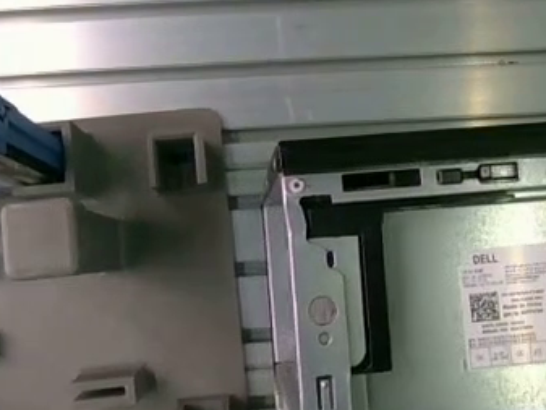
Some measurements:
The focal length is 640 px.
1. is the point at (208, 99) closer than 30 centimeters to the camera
No
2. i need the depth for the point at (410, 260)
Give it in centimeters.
About 22.4 centimeters
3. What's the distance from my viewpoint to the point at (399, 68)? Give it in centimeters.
About 39.3 centimeters
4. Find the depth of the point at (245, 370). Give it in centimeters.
About 37.1 centimeters
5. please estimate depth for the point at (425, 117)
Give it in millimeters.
About 391 millimeters
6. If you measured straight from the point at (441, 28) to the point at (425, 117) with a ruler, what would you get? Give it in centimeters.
About 5.6 centimeters
